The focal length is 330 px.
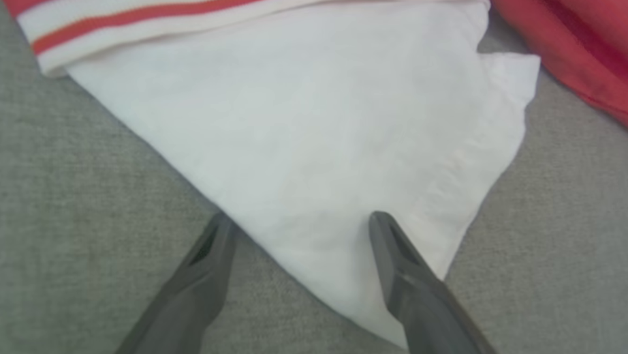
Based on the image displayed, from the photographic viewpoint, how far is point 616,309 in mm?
144

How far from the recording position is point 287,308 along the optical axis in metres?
0.087

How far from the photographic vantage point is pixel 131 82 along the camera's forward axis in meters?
0.087

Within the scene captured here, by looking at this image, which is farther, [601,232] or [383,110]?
[601,232]

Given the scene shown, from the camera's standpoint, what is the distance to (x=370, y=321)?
95 mm

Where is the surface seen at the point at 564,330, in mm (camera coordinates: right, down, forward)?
(100, 61, 127)

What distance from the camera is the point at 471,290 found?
0.114 metres

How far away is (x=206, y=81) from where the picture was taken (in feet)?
0.315

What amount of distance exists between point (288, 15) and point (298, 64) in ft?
0.060

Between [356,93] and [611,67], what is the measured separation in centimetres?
13.6

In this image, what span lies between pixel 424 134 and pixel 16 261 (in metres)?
0.122

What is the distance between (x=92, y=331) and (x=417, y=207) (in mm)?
100

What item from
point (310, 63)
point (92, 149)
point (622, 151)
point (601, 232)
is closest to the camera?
point (92, 149)

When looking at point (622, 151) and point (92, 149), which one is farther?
point (622, 151)

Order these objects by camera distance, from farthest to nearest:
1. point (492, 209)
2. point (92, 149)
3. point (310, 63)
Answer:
point (492, 209) > point (310, 63) > point (92, 149)

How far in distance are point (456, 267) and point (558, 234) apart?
61mm

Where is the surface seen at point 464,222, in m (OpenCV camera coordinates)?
(0.053, 0.016, 0.117)

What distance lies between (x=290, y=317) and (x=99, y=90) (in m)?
0.080

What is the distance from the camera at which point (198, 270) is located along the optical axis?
0.249 feet

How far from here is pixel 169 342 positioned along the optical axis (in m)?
0.061

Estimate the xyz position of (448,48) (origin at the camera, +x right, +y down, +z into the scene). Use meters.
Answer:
(0.048, -0.046, 0.125)

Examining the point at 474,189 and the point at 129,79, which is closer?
the point at 129,79

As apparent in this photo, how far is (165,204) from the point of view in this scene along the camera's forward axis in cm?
8.3
